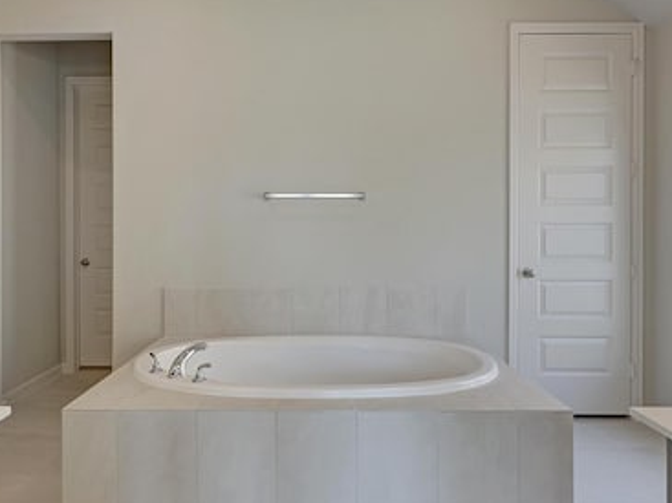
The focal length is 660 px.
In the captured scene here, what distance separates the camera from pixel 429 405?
2223 mm

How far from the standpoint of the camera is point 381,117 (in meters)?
3.60

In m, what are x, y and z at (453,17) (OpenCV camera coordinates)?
(0.64, -1.28, 3.59)

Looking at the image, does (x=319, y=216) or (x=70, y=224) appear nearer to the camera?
(x=319, y=216)

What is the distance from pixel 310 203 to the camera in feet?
11.8

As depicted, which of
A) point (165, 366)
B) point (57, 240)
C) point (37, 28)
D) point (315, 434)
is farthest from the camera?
point (57, 240)

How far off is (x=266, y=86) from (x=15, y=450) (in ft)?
7.21

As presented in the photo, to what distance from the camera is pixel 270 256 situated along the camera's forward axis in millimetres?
3616

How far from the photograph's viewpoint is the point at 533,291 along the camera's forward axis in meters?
3.68

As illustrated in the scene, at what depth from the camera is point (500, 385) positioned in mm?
2495

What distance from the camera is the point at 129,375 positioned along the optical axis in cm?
258

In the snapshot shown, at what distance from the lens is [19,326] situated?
13.1ft

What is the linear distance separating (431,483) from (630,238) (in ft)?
7.08

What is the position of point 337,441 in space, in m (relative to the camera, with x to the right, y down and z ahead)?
(0.00, 0.61, 2.16)

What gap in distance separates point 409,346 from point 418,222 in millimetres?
709

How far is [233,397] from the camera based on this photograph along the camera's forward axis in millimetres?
2258

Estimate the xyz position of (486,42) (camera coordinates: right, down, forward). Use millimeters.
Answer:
(817, -1141, 3604)

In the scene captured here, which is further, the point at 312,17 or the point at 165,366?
the point at 312,17

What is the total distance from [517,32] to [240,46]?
150cm

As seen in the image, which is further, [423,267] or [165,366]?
[423,267]

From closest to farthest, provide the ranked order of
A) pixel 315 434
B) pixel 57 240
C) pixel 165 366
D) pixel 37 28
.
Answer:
pixel 315 434, pixel 165 366, pixel 37 28, pixel 57 240

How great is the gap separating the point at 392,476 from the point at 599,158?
7.59 ft

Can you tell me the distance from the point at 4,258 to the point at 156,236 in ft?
3.21
